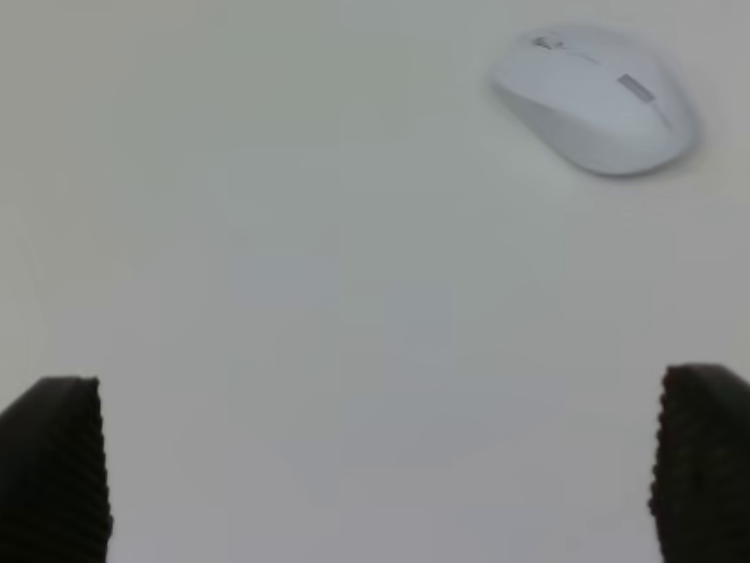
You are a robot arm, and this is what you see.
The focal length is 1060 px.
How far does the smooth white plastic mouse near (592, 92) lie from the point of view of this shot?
45.8 cm
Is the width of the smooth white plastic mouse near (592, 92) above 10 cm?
no
